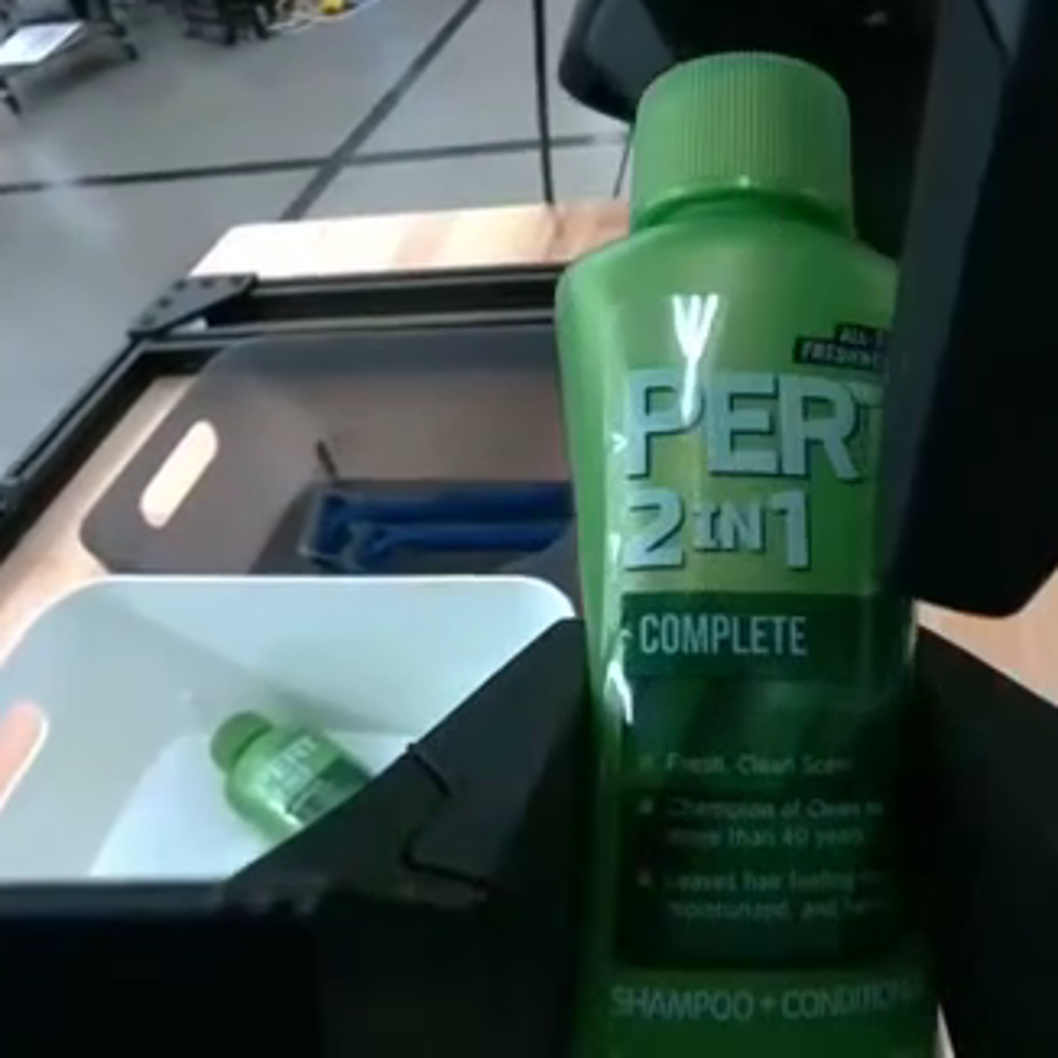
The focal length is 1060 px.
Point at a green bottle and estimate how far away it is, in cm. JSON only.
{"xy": [293, 777], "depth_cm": 35.3}
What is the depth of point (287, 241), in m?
0.717
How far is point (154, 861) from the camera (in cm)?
36.8
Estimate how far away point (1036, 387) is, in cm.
7.1
